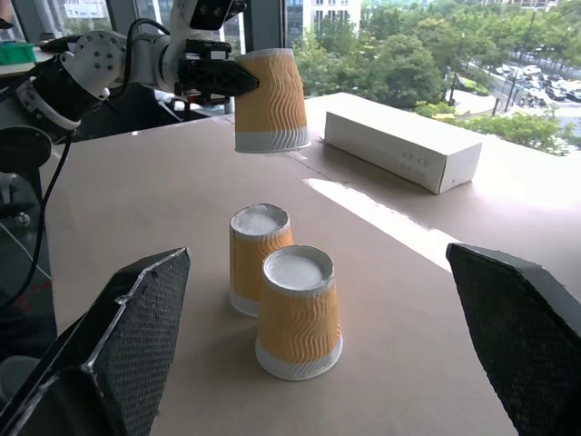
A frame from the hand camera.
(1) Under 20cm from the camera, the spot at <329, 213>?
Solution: no
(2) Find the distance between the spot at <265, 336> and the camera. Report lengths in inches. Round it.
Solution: 11in
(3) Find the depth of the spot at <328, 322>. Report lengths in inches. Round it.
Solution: 10in
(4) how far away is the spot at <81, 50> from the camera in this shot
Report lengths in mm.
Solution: 361mm
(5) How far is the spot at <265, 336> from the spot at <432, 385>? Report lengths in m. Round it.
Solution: 0.13m
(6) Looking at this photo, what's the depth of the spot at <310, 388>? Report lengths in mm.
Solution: 270mm
